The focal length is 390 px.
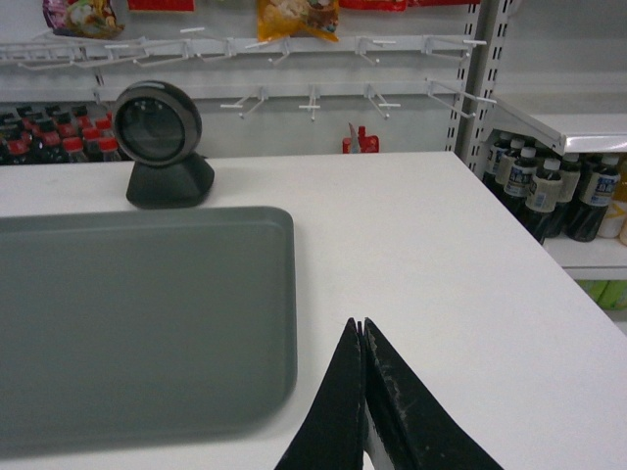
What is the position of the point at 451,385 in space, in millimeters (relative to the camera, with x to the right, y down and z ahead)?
(88, 97, 262)

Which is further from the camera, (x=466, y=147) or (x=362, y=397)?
(x=466, y=147)

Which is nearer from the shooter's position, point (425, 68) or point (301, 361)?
point (301, 361)

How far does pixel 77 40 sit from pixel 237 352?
37.97 inches

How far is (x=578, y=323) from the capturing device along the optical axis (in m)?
0.31

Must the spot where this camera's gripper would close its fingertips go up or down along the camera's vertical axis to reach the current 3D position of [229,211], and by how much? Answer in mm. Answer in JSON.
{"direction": "up", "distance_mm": 56}

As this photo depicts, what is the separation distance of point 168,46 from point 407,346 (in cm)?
92.9

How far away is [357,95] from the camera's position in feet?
3.33

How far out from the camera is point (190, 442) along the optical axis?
228 millimetres

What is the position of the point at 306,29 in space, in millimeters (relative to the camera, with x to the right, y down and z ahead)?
(-30, -479, 878)

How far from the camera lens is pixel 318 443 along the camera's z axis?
63 mm

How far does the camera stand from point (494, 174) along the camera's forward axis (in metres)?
1.07

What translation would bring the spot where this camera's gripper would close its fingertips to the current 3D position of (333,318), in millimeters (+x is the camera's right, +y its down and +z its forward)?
(2, 39, 214)

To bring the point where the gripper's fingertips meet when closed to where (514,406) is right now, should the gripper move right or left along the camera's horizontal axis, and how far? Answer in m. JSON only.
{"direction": "right", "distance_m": 0.116}

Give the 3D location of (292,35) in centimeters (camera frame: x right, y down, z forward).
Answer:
(-6.4, -48.7, 91.7)

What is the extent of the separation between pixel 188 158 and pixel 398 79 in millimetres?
710

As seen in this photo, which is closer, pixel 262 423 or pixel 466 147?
pixel 262 423

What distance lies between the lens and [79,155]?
789mm

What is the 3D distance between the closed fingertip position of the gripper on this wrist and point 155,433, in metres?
0.18

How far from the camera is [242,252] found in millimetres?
389

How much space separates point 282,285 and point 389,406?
27.8cm

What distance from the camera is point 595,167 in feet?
2.96

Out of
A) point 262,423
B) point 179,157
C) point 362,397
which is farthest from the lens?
point 179,157

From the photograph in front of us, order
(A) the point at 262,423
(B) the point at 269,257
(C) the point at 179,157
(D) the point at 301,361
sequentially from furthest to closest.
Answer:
(C) the point at 179,157
(B) the point at 269,257
(D) the point at 301,361
(A) the point at 262,423

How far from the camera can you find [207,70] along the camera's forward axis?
97.1 centimetres

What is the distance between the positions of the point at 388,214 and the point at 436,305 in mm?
157

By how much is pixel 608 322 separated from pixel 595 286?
925 millimetres
